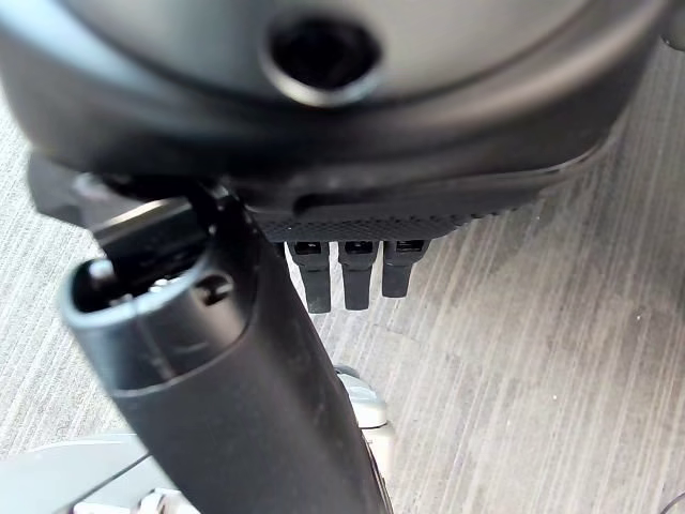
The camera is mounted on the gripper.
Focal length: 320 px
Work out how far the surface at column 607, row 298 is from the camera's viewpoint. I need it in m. The depth is 0.564m.
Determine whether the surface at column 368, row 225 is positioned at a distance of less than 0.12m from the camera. yes
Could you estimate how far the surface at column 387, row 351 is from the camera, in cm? I'd estimate 52.6cm.
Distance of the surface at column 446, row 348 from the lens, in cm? That's 53.4cm.
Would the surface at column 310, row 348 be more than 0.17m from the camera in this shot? no
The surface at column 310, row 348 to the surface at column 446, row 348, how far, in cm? Best guess: 50.6cm.
